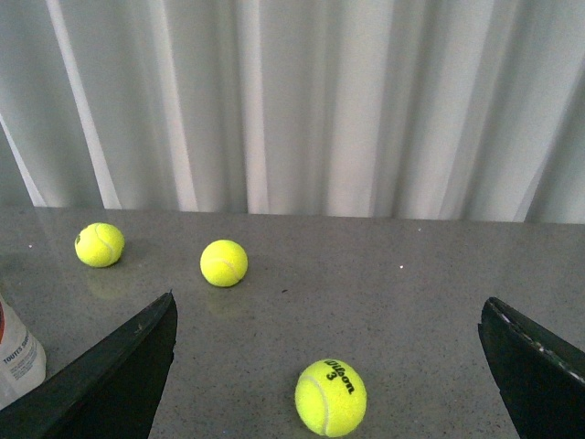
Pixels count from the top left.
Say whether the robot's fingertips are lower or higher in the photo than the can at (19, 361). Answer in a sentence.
In the photo, the robot's fingertips appear higher than the can at (19, 361).
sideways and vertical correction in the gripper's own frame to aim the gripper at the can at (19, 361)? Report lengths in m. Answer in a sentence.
Move the gripper 0.268 metres to the left and 0.215 metres down.
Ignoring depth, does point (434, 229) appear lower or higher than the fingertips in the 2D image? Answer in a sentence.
Point (434, 229) is higher in the 2D image.
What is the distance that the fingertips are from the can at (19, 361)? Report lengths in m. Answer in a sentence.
From the fingertips, the distance to the can at (19, 361) comes to 0.377 metres.
